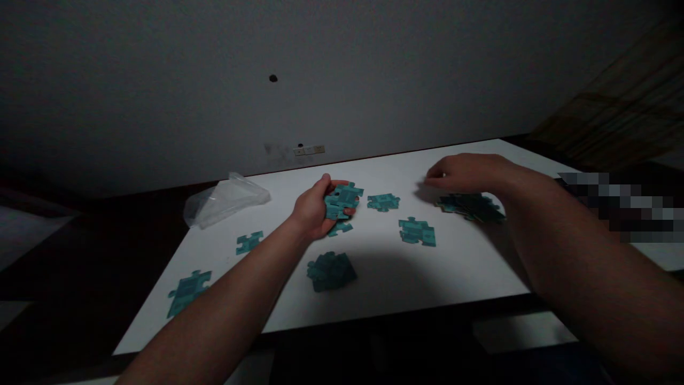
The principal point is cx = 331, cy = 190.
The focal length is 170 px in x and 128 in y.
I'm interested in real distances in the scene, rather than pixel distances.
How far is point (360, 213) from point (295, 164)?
1.201 m

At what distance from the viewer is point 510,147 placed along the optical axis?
44.9cm

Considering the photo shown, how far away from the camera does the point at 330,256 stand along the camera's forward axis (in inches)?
10.99

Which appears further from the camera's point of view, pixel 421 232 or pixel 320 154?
pixel 320 154

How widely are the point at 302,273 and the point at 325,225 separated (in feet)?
0.337

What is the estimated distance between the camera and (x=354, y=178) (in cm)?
43.5

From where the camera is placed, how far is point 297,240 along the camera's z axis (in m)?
0.250

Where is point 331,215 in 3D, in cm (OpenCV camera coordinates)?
(0.0, 5.7, 28.9)

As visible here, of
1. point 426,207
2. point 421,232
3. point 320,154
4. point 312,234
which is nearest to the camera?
point 312,234

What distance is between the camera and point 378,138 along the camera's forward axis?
4.468ft

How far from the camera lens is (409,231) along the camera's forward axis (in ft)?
0.988

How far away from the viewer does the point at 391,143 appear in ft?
4.649

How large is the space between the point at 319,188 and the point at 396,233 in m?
0.180

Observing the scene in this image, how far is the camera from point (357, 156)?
146.0cm

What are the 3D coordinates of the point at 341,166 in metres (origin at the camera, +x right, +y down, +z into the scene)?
(0.029, -0.094, 0.489)

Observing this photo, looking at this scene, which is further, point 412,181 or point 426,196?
point 412,181

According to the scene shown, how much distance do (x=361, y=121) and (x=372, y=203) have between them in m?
1.175

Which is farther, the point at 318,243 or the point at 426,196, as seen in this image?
the point at 426,196

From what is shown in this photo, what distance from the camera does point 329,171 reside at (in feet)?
1.589

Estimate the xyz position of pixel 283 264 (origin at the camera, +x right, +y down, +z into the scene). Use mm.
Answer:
(-71, 146, 243)

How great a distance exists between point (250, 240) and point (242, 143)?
1.194m

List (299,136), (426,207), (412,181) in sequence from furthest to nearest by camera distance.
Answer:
(299,136) → (412,181) → (426,207)

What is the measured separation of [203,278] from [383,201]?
380mm
